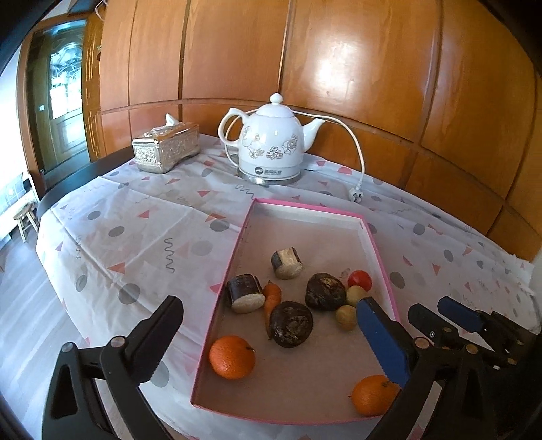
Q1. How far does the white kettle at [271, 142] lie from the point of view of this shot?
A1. 38 centimetres

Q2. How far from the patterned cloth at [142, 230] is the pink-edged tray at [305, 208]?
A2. 27 centimetres

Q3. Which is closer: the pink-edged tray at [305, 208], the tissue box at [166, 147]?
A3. The pink-edged tray

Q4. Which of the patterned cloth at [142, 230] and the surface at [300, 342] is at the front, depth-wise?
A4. The surface at [300, 342]

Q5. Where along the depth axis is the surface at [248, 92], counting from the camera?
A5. 49 centimetres

